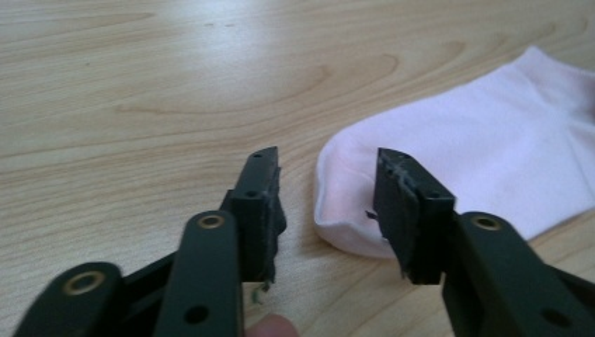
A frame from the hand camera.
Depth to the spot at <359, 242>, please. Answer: 10.3 cm or so.
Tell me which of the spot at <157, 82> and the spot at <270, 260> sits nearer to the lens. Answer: That would be the spot at <270, 260>.
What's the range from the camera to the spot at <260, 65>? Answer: Approximately 14.8 cm.
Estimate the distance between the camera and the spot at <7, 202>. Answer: Close to 10.1 cm.
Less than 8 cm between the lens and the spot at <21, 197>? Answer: no
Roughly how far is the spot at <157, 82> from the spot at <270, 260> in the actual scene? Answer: ~9.9 cm
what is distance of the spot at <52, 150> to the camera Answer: About 11.2 cm.
